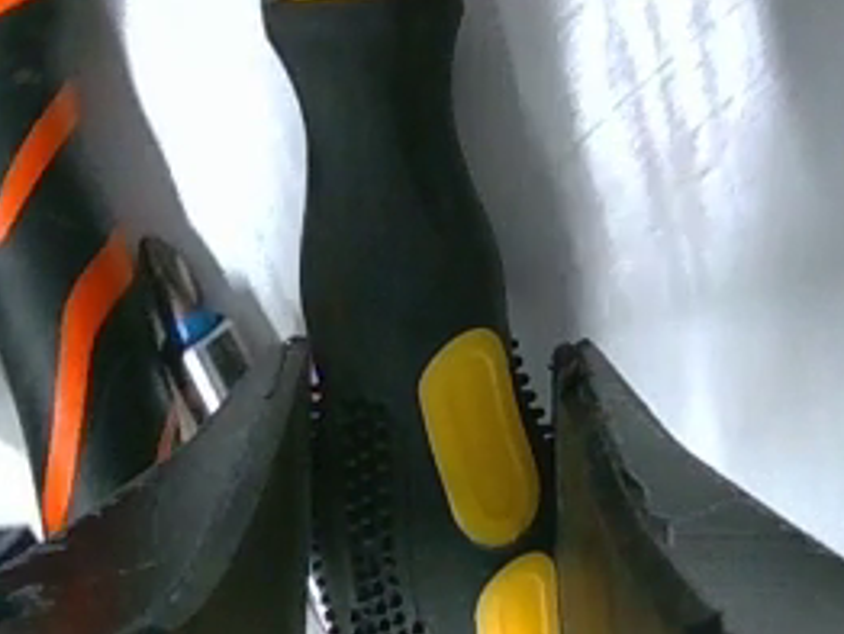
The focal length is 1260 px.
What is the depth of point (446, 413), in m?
0.14
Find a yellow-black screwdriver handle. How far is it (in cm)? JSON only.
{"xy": [430, 448], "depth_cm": 13.6}
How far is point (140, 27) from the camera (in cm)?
13.9
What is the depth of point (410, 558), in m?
0.14
